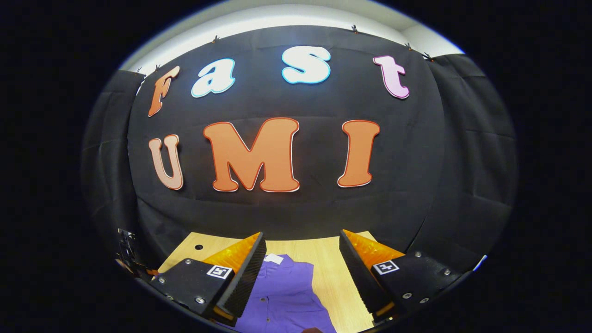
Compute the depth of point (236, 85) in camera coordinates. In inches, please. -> Roughly 16.8 inches.
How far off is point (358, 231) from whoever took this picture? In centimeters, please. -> Roughly 71.4 centimeters.
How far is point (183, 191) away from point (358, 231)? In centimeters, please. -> Roughly 94.1 centimeters.
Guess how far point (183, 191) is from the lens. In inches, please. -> Roughly 22.0 inches.
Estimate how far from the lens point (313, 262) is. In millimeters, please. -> Roughly 562 millimeters.
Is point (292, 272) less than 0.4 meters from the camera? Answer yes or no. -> No.
